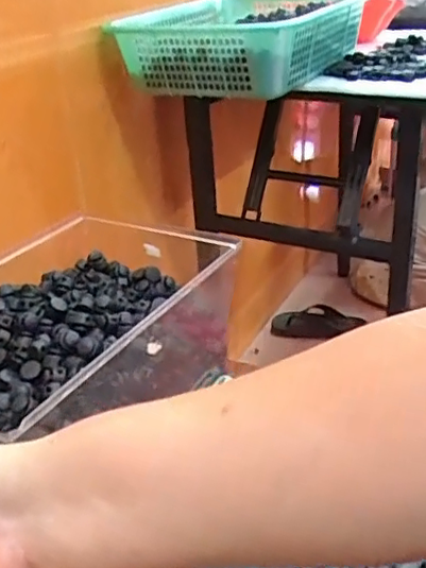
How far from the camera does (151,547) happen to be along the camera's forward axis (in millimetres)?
274

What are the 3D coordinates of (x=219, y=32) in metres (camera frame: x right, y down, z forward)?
(0.009, -0.339, 0.844)

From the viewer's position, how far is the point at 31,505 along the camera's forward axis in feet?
0.946

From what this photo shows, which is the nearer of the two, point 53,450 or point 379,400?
point 379,400

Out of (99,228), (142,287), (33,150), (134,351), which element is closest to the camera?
(134,351)

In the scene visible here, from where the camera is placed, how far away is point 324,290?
1.804 m

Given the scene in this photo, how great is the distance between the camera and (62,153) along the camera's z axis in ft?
3.510

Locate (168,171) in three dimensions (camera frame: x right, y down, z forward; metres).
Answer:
(-0.079, -0.201, 1.133)

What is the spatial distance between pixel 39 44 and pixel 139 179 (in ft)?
0.973

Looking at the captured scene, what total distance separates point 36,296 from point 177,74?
45.9cm

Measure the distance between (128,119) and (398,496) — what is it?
0.913m

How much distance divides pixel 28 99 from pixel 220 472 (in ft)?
2.789

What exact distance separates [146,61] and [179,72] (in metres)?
0.057

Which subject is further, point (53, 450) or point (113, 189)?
point (113, 189)

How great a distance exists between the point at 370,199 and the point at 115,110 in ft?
5.752

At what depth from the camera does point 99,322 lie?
58.1 centimetres

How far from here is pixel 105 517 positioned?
0.277 m

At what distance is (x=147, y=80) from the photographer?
0.971 meters

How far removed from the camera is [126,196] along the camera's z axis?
1.153 metres

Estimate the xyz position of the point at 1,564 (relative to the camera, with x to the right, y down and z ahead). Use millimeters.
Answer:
(-91, 121, 289)

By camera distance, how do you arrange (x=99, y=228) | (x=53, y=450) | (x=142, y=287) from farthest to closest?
(x=99, y=228) > (x=142, y=287) > (x=53, y=450)

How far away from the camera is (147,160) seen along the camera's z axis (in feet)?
3.651

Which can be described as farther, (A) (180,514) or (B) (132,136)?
(B) (132,136)
